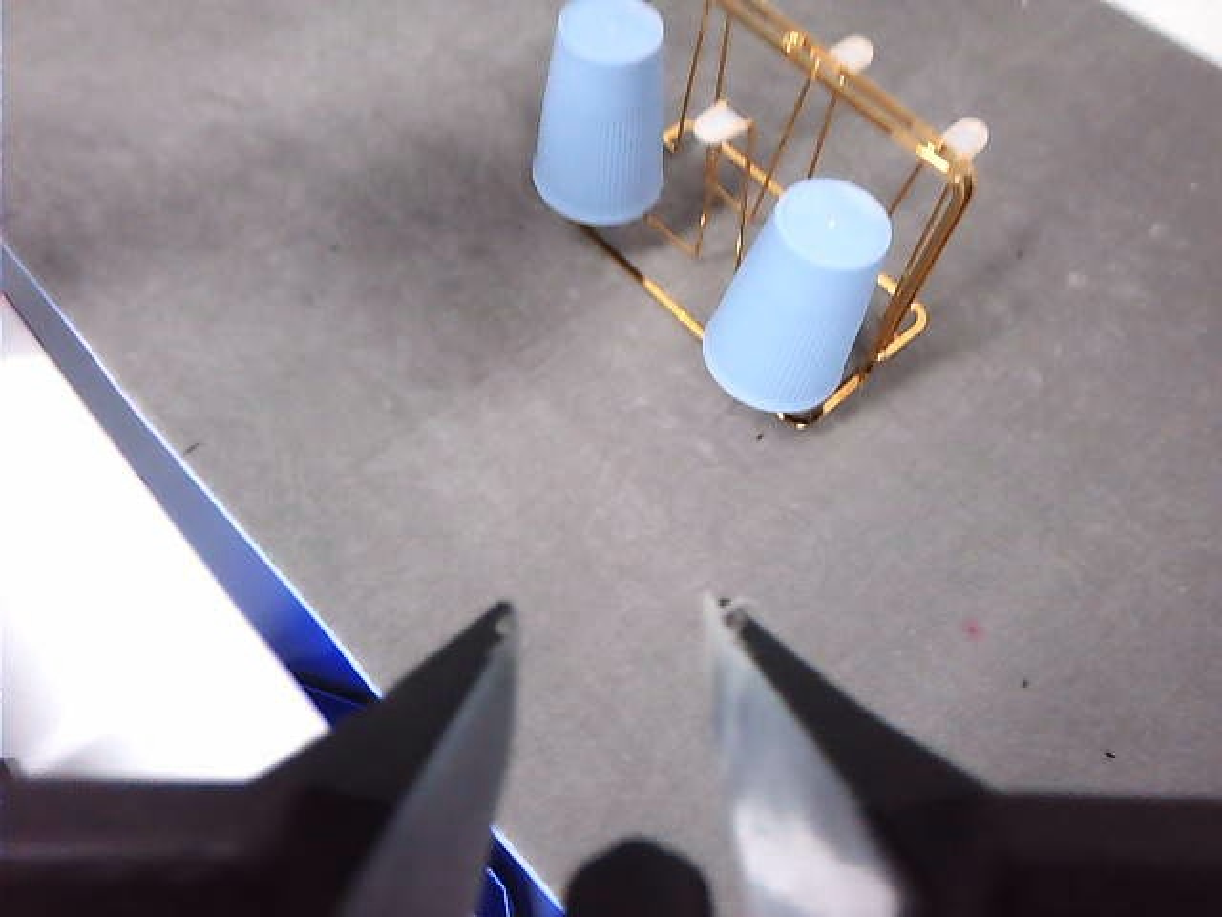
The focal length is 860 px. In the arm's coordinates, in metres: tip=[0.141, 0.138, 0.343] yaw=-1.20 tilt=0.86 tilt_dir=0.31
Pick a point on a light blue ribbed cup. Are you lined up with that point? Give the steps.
Light blue ribbed cup: at (596, 170)
Going straight down, the gripper lands at: (563, 840)
Error right in the picture ≈ 0.001 m
Error up in the picture ≈ 0.341 m
Picture right, in the arm's axes = (cos(yaw), sin(yaw)) = (cos(-1.20), sin(-1.20)) = (0.362, -0.932)
Picture up, in the arm's axes = (-sin(yaw), cos(yaw)) = (0.932, 0.362)
Move = error right * picture right + error up * picture up = 0.001 * (0.362, -0.932) + 0.341 * (0.932, 0.362) = (0.318, 0.123) m
New position = tip + move = (0.141, 0.138) + (0.318, 0.123) = (0.459, 0.261) m
Distance to move = sqrt(0.318^2 + 0.123^2) = 0.341 m
Lined up (within 0.02 m)? 0.341 >= 0.02, so no
